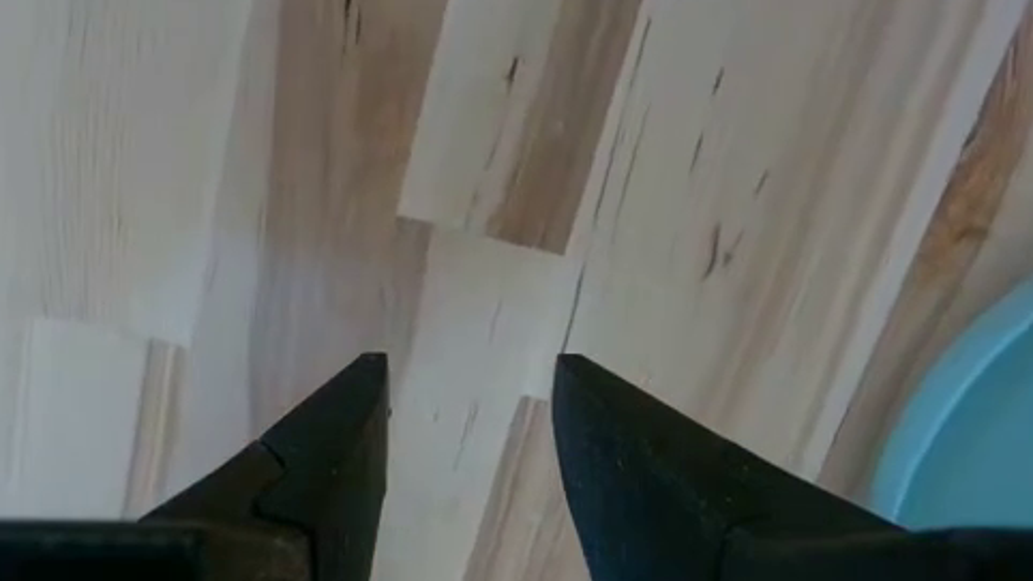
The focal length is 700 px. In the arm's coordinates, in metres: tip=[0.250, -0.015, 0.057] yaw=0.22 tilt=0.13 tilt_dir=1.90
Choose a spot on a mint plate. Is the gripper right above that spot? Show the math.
Mint plate: at (1008, 419)
Spot straight below the gripper: (460, 279)
Offset right in the picture ~ 0.148 m
Offset up in the picture ~ -0.038 m
Picture right, in the arm's axes = (cos(yaw), sin(yaw)) = (cos(0.22), sin(0.22)) = (0.976, 0.218)
Picture up, in the arm's axes = (-sin(yaw), cos(yaw)) = (-0.218, 0.976)
Move = offset right * picture right + offset up * picture up = 0.148 * (0.976, 0.218) + (-0.038) * (-0.218, 0.976) = (0.153, -0.005) m
Target = tip + move = (0.250, -0.015) + (0.153, -0.005) = (0.403, -0.020) m
Distance to move = sqrt(0.153**2 + (-0.005)**2) = 0.153 m
Lined up (within 0.02 m)? 0.153 >= 0.02, so no
